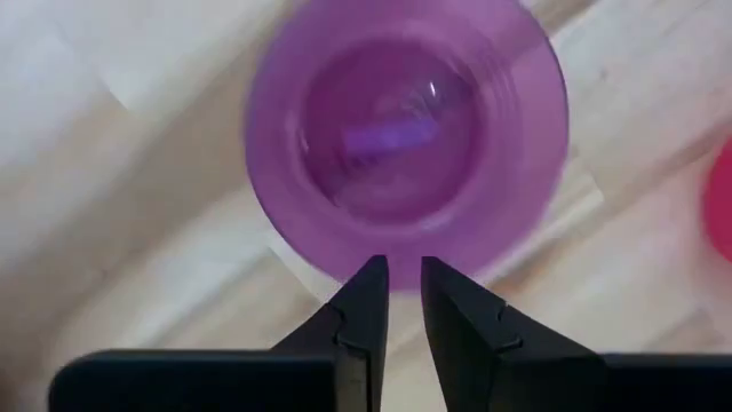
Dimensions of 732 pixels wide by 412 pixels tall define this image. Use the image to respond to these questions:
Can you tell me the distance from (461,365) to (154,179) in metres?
0.165

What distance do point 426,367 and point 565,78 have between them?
0.578 feet

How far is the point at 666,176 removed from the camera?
8.02 inches

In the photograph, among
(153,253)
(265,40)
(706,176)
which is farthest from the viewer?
(706,176)

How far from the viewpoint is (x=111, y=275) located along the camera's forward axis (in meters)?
0.185

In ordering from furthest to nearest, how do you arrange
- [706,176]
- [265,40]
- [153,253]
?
1. [706,176]
2. [153,253]
3. [265,40]

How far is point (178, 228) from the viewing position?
182mm

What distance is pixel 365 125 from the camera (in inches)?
7.02

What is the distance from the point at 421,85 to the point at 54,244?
19.3 cm

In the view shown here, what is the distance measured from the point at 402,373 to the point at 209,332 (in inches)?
4.41

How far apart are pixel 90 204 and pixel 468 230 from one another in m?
0.188

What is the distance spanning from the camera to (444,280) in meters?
0.083

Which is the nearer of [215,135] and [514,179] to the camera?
[215,135]

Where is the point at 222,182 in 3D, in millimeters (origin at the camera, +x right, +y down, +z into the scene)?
(-71, -13, 179)

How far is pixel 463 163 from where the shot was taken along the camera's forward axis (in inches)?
7.40

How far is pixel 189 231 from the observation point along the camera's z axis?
18.3cm

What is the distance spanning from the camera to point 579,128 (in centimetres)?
19.1

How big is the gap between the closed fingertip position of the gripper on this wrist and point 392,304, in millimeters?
103

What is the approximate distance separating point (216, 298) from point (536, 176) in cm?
18.0

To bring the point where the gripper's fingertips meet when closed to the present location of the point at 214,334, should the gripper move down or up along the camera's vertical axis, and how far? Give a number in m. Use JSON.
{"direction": "down", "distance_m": 0.048}

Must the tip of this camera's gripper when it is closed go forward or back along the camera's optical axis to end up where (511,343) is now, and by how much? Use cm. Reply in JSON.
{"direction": "back", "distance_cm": 5.2}

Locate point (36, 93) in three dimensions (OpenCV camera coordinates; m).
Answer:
(-0.145, -0.051, 0.160)

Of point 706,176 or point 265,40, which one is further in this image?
point 706,176

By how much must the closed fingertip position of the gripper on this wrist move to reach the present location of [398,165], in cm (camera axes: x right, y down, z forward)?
(0.5, -4.1, 7.5)

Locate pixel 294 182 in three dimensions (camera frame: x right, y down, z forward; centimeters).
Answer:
(-3.7, -1.3, 18.3)

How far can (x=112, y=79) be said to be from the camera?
16.1 cm

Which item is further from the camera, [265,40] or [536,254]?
[536,254]
